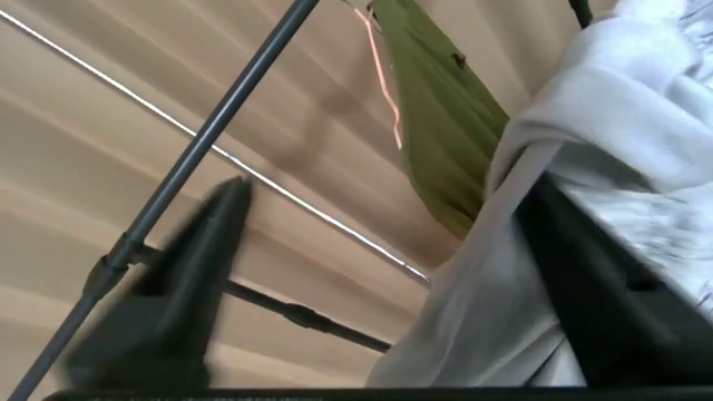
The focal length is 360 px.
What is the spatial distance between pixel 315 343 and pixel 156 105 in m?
0.689

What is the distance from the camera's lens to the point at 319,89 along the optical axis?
0.701m

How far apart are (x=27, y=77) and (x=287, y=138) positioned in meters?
0.386

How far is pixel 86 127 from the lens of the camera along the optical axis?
1.802ft

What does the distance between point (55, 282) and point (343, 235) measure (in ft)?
1.800

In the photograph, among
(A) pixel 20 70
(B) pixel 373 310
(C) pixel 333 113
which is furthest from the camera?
(B) pixel 373 310

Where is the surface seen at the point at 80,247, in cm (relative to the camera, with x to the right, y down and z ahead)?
(-45.2, 8.1, 60.4)

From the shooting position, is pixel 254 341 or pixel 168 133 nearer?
pixel 168 133

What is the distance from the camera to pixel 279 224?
2.535 feet

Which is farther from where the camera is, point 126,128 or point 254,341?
point 254,341

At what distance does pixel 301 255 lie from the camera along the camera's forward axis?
2.733 feet

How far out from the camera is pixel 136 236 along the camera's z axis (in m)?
0.391

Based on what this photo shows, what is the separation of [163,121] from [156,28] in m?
0.141

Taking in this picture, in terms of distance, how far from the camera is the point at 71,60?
0.513 meters

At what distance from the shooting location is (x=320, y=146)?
0.747 meters

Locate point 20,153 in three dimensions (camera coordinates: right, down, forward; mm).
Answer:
(-482, -67, 528)

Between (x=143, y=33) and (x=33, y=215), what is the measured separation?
32.6cm

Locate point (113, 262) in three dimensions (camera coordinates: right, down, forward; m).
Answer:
(-0.258, 0.068, 0.393)

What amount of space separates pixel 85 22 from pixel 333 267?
65.3 centimetres

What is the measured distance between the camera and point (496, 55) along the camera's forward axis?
88.7cm

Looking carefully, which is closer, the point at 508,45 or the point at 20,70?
the point at 20,70

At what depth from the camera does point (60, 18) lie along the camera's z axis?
49.2 cm

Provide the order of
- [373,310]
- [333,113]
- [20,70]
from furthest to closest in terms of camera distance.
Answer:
[373,310]
[333,113]
[20,70]
